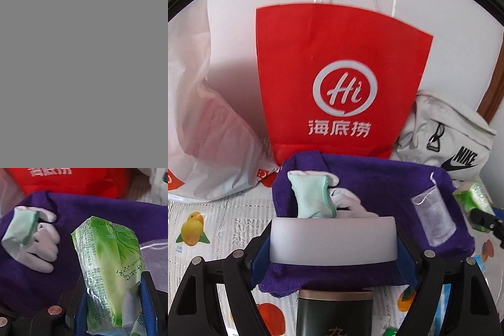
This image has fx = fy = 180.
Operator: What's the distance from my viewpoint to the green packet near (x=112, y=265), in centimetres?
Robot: 10.2 cm
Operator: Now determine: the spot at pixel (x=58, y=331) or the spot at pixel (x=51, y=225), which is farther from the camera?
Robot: the spot at pixel (x=51, y=225)
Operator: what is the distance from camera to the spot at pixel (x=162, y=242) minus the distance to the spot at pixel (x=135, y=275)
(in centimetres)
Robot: 12.1 cm
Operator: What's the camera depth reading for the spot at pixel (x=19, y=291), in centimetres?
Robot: 26.7 cm
